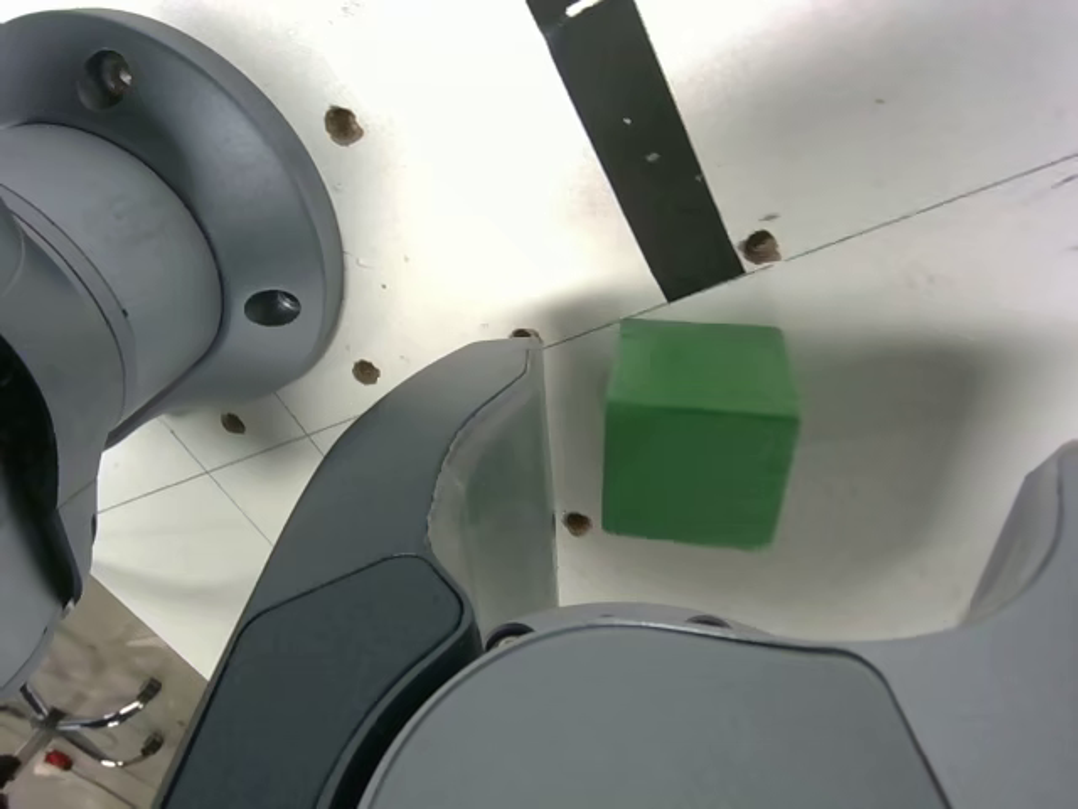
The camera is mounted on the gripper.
Check whether the width of the green cube located at 699,433 is under 2.2 inches. Return a boolean. -> True
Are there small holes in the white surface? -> Yes, there are several.
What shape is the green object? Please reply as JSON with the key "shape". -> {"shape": "cube"}
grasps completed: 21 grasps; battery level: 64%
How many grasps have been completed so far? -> 21 grasps
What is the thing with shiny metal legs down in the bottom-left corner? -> It looks like the base of a wheeled chair or stool.
